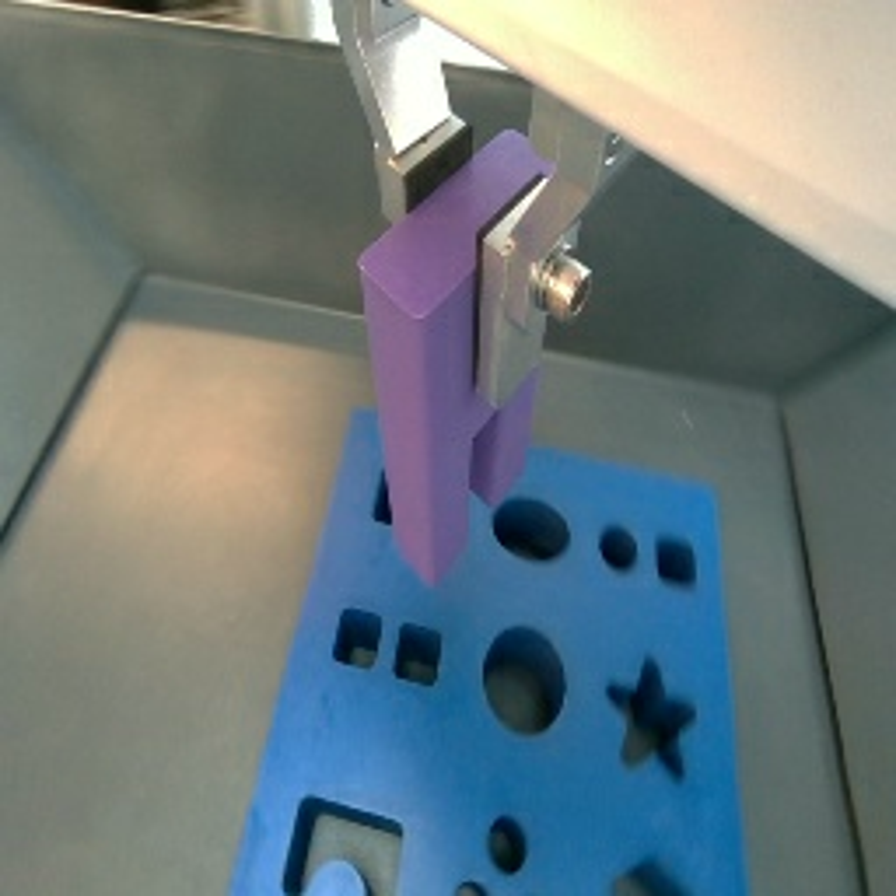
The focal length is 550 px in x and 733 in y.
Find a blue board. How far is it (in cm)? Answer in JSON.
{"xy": [572, 778], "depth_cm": 26.2}
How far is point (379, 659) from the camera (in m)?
0.284
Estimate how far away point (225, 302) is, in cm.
45.7
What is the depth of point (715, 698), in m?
0.279
